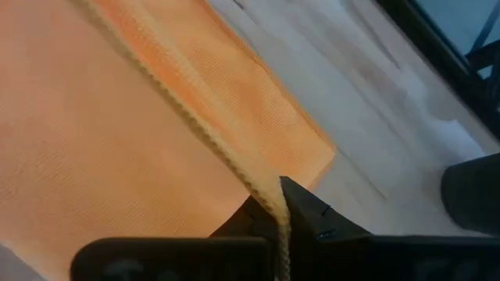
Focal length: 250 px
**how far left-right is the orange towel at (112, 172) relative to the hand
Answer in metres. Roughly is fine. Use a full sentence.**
The left/right displacement of the orange towel at (112, 172) relative to the tool tip is 0.10 m to the left.

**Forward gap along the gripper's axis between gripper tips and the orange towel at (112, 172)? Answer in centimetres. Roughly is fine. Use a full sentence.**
The fingertips would draw even with the orange towel at (112, 172) after a forward move of 4 cm.

